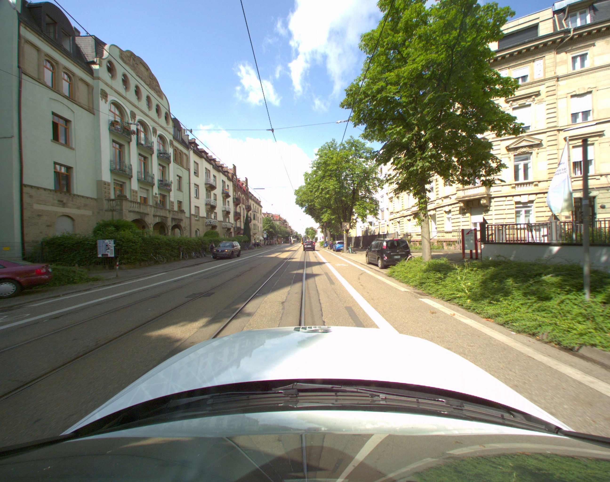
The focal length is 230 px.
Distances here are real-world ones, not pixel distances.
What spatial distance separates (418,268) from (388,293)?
2545 mm

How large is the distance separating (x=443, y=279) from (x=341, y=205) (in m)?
20.2

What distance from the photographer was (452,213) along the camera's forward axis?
73.9ft

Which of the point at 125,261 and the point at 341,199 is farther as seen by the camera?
the point at 341,199

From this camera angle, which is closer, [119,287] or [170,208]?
[119,287]

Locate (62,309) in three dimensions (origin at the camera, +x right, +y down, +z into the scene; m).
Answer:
(-6.29, 1.75, 5.81)

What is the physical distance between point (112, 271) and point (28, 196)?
24.7 feet

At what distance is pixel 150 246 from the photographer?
54.0ft

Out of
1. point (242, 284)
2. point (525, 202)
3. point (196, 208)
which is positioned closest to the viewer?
point (242, 284)

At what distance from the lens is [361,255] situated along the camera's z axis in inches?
879

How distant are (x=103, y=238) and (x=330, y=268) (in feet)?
46.3

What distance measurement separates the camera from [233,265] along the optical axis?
15418 millimetres

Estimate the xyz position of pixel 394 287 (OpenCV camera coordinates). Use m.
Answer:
(2.85, 1.57, 7.68)

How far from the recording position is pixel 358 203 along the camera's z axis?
23.7m

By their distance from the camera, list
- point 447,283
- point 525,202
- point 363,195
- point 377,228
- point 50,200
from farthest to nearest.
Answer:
point 377,228 → point 363,195 → point 525,202 → point 50,200 → point 447,283

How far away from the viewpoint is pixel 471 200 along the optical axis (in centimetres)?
2058

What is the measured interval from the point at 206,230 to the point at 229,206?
1496 centimetres

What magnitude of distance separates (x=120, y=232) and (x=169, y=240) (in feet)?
12.5

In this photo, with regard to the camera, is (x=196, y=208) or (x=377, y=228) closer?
(x=196, y=208)

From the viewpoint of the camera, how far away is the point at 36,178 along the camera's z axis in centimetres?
1471

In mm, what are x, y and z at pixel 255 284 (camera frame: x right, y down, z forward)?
(-1957, 1611, 8380)

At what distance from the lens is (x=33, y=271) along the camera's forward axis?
25.9 feet

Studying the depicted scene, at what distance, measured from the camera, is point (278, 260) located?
18.7 metres
